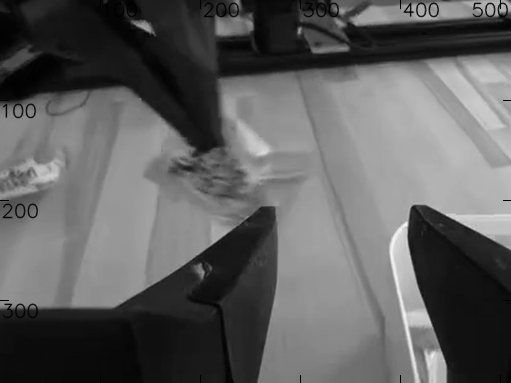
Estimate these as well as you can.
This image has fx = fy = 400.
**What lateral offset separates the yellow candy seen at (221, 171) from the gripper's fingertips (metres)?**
It's 0.054 metres left.

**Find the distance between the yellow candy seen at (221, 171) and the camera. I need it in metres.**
0.186 metres or so.

